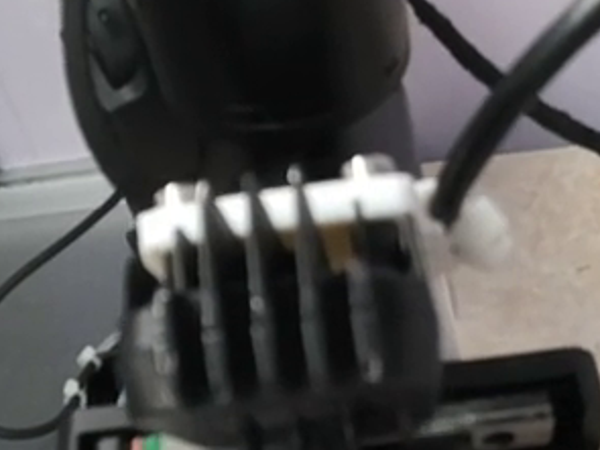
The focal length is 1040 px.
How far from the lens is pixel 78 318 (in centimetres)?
61.4

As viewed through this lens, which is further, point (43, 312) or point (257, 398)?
point (43, 312)

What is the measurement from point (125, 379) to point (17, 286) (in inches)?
21.86

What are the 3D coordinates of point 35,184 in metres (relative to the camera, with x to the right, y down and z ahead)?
(-0.189, -0.030, 0.735)

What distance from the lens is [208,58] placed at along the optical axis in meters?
0.198

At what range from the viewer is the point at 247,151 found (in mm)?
216

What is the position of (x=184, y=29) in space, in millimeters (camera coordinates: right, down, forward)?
(-22, -37, 194)

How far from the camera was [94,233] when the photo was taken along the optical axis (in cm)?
67.6

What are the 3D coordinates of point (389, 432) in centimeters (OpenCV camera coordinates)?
(1.5, 3.5, 17.2)

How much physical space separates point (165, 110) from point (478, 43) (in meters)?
0.425

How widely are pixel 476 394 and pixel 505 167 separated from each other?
465mm

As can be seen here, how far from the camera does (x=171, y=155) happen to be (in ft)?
0.880

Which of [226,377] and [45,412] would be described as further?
[45,412]

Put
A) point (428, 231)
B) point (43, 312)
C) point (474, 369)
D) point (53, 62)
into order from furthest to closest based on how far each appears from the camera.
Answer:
point (53, 62)
point (43, 312)
point (474, 369)
point (428, 231)

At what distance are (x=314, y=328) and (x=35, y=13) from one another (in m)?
0.609

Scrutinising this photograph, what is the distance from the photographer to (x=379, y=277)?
105 millimetres

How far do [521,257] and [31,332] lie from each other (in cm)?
29.2

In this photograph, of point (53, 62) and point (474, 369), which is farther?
point (53, 62)

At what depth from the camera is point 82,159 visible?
2.417ft

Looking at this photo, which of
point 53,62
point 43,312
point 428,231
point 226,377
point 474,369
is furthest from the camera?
point 53,62

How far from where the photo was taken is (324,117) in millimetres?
207

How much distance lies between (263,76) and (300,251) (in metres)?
0.095

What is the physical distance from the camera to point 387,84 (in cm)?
21.3
